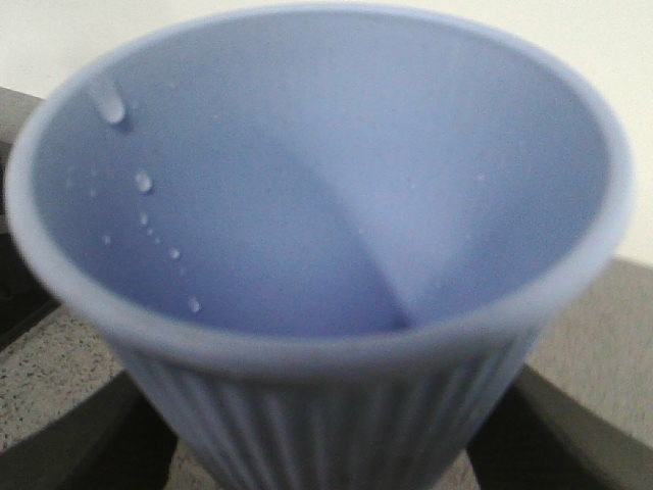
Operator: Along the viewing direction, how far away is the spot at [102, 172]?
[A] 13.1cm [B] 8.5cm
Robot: [B]
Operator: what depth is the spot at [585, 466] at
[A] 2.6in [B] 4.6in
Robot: [A]
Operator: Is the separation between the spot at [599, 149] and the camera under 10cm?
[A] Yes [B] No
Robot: [A]
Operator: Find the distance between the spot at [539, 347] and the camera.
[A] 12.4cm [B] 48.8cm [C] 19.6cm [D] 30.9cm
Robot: [D]
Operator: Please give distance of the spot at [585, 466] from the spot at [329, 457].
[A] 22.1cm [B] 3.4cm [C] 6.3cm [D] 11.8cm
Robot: [B]
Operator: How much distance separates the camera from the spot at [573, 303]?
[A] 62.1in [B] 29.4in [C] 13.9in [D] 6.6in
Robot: [C]
